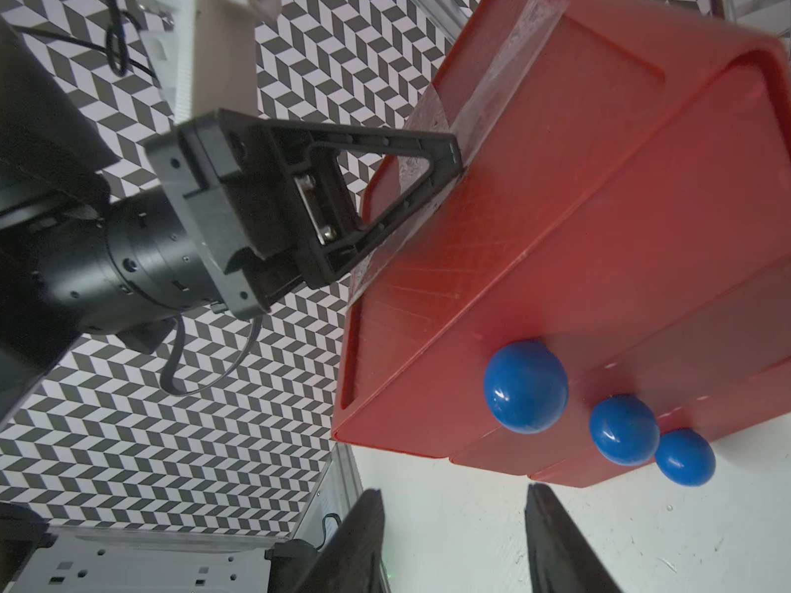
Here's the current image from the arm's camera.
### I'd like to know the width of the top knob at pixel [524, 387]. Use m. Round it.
Approx. 0.03 m

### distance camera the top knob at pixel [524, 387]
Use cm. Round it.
Approx. 11 cm

